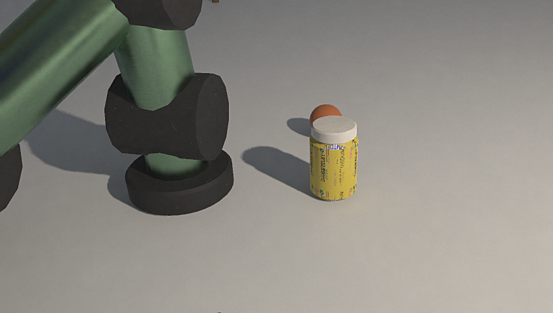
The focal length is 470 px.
Input: Estimate how far from the lens the jar near (333, 158) is. In mm, please. Digits only.
Output: 564
Input: The surface at (227, 4) vs the surface at (410, 168), which is nearer the lens?
Output: surface at (410, 168)
Input: For the log: distance between the surface at (227, 4) and the jar near (333, 158) in mm? Digits only.
Output: 1400
Input: is the surface at (152, 173) behind the surface at (74, 84) depth-wise
(yes/no)
Output: Yes
Input: Distance from camera to the surface at (324, 234): does it exceed 400 millimetres? (yes/no)
Output: Yes
